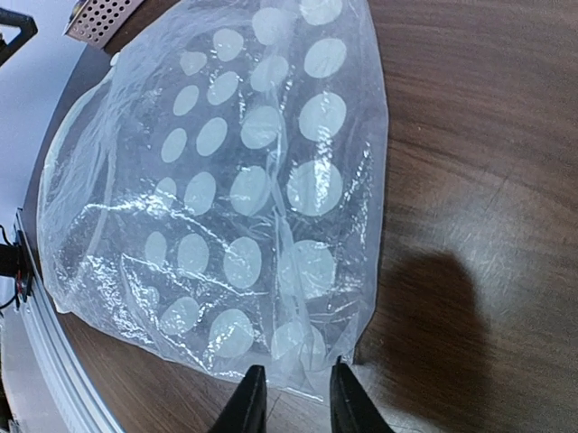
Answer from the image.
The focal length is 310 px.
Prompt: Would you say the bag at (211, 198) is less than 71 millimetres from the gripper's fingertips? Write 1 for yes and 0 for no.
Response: 0

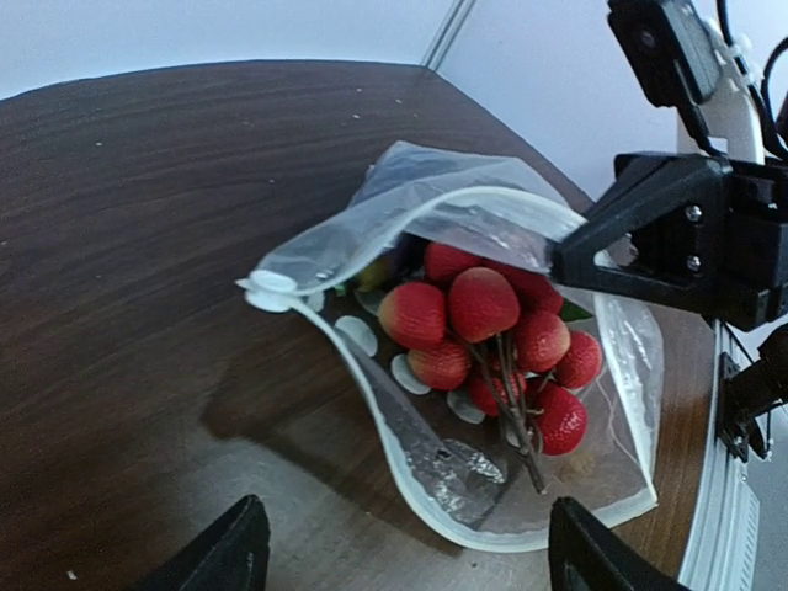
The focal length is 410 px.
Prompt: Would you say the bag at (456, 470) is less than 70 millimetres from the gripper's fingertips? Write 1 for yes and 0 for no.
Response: 0

